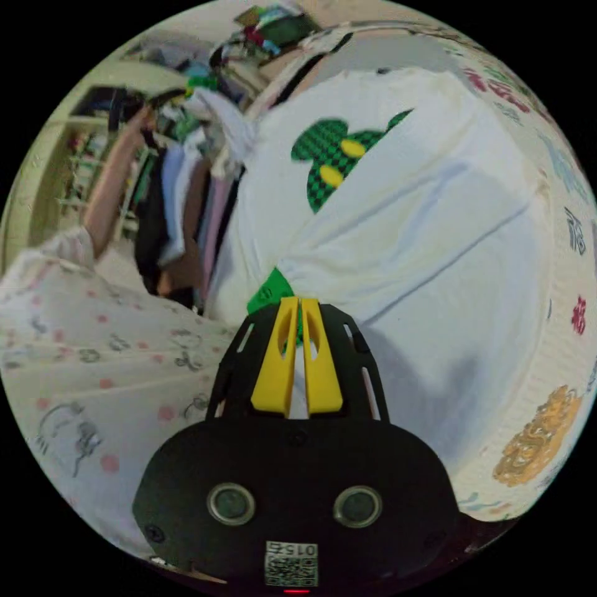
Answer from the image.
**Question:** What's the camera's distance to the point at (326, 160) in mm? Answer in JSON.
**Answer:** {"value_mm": 241}

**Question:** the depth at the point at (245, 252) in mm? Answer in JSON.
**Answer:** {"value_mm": 360}

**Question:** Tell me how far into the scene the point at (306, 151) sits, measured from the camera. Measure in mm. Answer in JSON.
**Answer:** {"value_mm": 268}

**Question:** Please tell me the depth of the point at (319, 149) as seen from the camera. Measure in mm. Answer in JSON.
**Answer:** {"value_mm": 250}

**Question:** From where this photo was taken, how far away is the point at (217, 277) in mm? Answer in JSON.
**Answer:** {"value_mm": 433}

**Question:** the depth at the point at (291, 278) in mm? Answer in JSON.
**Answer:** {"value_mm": 259}

